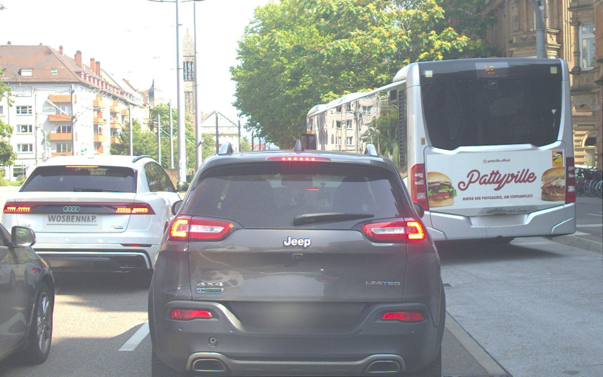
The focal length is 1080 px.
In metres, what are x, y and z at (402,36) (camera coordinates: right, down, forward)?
(5.96, -8.49, 62.27)

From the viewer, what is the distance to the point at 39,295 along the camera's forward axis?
7772mm

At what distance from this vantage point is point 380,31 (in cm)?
6228

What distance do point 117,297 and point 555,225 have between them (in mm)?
6715

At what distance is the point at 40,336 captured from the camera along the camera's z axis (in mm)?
8082

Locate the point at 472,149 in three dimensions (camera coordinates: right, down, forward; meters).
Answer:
(2.49, -0.51, 15.47)

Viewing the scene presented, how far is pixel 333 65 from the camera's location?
63344 mm

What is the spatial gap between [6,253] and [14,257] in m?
0.24

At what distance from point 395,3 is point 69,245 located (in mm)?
53849

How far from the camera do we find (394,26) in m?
64.2

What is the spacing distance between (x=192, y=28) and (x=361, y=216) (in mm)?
39705

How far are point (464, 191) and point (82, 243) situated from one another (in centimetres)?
582

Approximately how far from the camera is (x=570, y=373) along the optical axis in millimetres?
7996

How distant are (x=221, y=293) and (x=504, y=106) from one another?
33.3 ft

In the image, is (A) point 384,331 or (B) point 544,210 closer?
(A) point 384,331

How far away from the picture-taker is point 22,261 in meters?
7.53

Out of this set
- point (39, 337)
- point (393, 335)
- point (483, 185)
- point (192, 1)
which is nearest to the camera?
point (393, 335)

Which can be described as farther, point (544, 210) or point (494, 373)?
point (544, 210)

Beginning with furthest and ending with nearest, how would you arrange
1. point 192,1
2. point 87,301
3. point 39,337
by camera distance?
1. point 192,1
2. point 87,301
3. point 39,337

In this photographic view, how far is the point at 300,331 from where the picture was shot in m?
6.07

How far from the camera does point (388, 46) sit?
61832mm

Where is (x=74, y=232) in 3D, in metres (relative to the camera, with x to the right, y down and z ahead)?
(-2.62, 0.56, 12.53)

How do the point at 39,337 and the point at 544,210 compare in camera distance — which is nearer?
the point at 39,337
